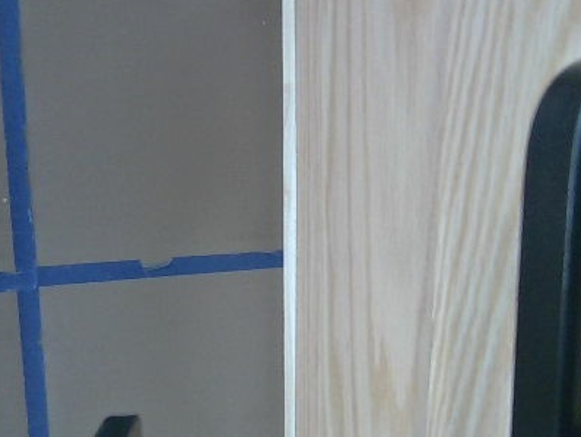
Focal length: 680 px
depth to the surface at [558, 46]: 19 centimetres
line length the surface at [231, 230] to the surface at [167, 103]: 7 centimetres
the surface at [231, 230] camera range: 37 centimetres
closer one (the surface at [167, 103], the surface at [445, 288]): the surface at [445, 288]
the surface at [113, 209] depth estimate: 34 centimetres
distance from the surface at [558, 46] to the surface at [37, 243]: 25 centimetres
